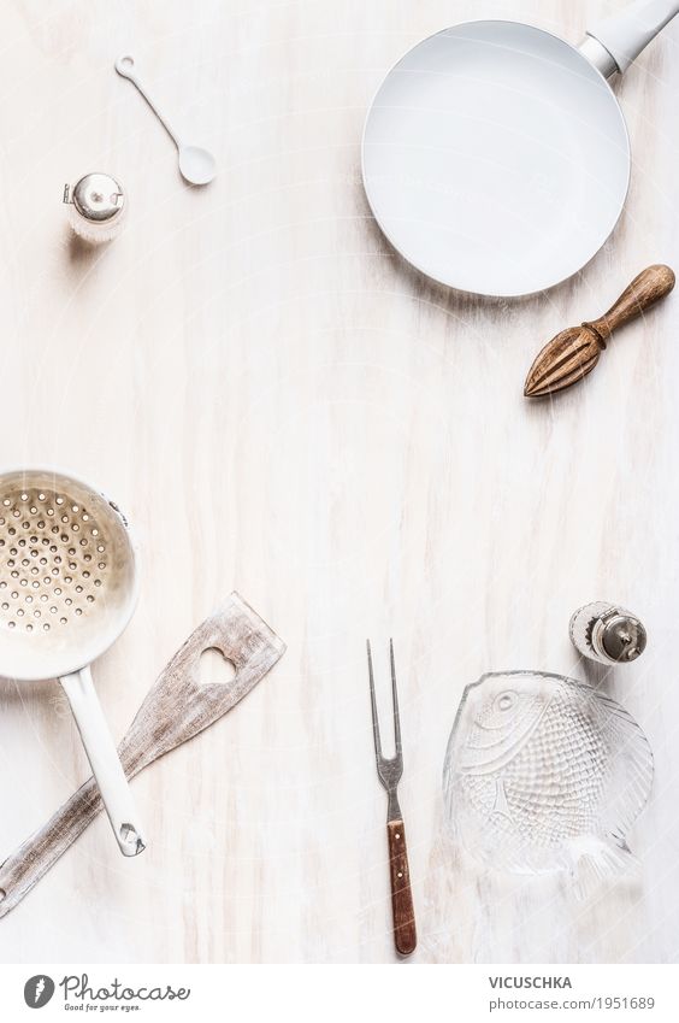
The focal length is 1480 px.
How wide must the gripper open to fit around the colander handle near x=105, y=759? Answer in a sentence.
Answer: The colander handle near x=105, y=759 measures 0.02 m across.
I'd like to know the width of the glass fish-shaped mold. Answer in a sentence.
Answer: The glass fish-shaped mold is approximately 0.19 m in width.
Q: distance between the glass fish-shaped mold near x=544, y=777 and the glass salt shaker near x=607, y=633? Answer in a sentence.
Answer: The distance from the glass fish-shaped mold near x=544, y=777 to the glass salt shaker near x=607, y=633 is 0.15 m.
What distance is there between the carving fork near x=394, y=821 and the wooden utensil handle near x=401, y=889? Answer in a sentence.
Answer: The distance separating the carving fork near x=394, y=821 and the wooden utensil handle near x=401, y=889 is roughly 0.06 m.
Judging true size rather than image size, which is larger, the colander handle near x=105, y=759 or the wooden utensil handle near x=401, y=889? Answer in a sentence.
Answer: Physically, out of the wooden utensil handle near x=401, y=889 and the colander handle near x=105, y=759, the larger is the colander handle.
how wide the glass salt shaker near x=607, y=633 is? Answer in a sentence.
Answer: Measured across, the glass salt shaker near x=607, y=633 comes to 0.05 m.
